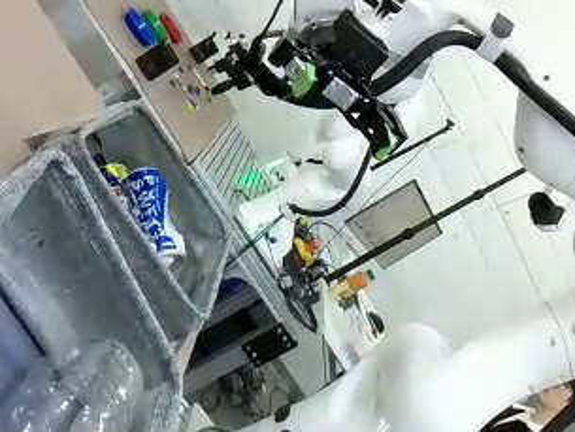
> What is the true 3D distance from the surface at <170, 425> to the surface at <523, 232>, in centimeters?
329.4 centimeters
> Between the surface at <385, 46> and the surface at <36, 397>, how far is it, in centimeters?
48.7 centimeters
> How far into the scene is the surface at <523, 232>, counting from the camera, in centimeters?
349.9 centimeters
